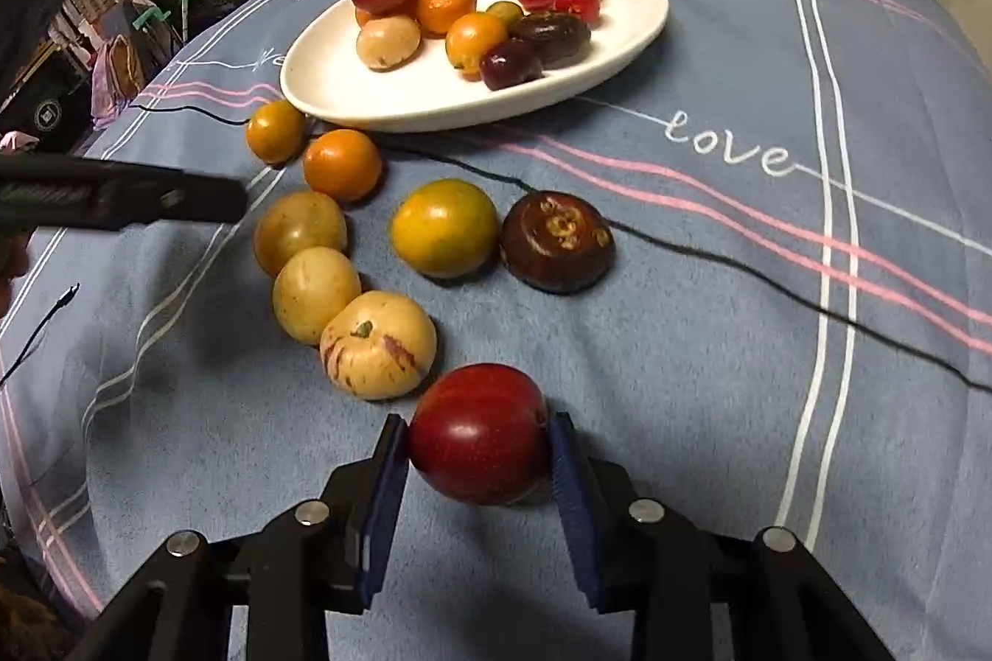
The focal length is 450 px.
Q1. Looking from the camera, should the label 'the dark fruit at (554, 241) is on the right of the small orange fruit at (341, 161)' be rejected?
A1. no

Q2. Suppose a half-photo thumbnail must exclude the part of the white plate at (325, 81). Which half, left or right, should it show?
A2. right

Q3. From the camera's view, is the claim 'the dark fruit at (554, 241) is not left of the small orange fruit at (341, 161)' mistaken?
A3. no

